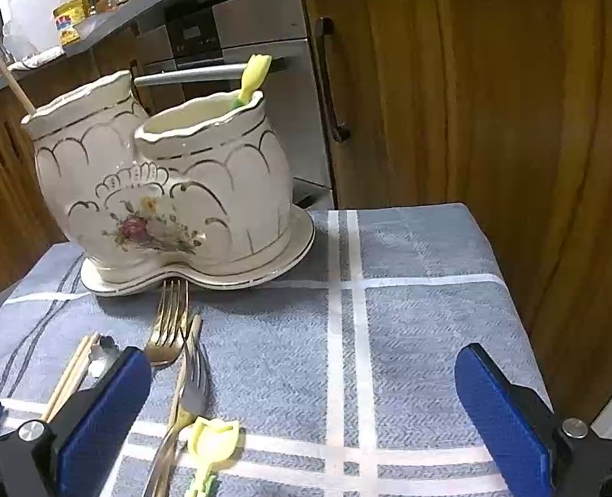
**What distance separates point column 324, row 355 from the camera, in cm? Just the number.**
20.0

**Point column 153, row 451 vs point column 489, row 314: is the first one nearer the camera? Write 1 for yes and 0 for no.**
1

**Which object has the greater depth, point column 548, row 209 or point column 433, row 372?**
point column 548, row 209

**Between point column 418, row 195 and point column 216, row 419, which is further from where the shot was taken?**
point column 418, row 195

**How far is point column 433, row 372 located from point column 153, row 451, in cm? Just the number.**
14.8

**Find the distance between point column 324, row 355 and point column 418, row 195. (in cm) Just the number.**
27.0

